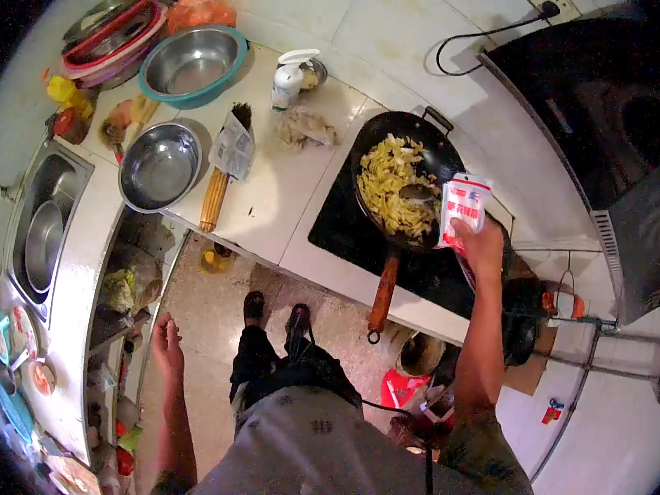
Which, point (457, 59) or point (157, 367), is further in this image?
point (457, 59)

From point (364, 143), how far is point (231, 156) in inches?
12.53

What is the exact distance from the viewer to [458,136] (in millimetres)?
680

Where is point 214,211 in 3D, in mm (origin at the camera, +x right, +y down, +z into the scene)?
(-269, -85, 543)

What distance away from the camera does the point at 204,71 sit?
1.832ft

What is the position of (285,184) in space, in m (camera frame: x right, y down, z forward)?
(-0.115, -0.161, 0.630)

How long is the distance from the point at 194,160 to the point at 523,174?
1042 millimetres

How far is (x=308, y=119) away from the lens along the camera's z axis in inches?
24.76

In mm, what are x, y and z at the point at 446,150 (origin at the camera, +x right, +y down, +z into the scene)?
(319, -272, 614)

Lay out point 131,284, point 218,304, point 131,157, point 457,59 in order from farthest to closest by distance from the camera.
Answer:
point 218,304 > point 131,284 > point 131,157 > point 457,59

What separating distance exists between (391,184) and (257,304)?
3.394 feet

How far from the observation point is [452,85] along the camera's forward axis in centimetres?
51.8

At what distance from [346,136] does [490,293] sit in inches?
21.51

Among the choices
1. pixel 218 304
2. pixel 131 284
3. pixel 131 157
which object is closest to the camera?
pixel 131 157

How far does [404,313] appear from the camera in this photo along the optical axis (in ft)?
2.298

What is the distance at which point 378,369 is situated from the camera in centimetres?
154.1

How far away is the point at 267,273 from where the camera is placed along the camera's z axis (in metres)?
1.356

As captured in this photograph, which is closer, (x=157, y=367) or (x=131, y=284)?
(x=157, y=367)

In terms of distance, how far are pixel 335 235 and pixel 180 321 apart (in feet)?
3.761

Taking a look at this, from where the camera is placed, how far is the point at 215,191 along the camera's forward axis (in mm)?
539

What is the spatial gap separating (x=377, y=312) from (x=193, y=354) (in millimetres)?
1322

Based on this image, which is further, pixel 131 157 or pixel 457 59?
pixel 131 157

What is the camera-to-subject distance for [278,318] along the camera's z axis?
137.6cm
